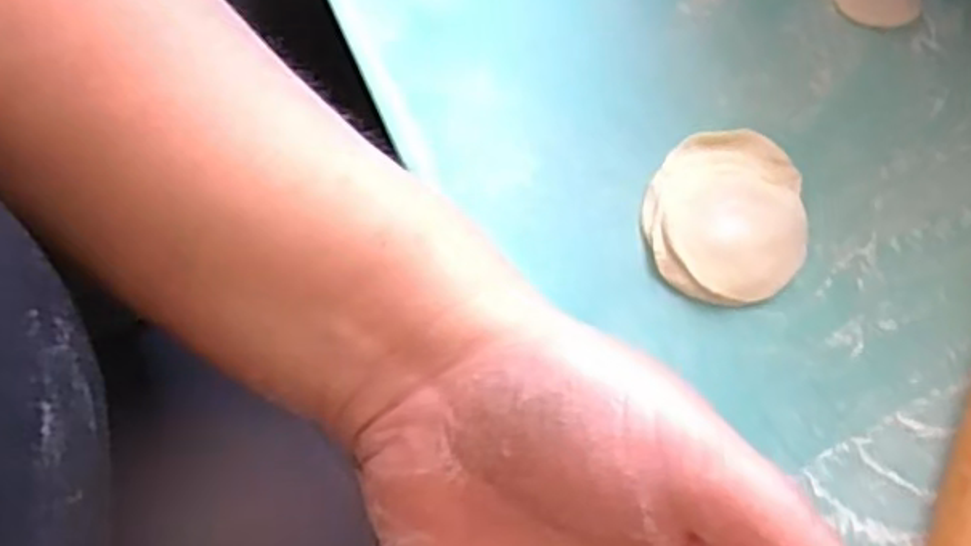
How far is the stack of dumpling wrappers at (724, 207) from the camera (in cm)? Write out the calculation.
Endpoints: (724, 130), (724, 306)
Physical size ≈ 7.7 cm
Apparent size = 306 - 130 = 176 px
Focal length ≈ 950 px
Depth = focal length × physical size / apparent size = 950 × 7.7 / 176 = 41.6 cm
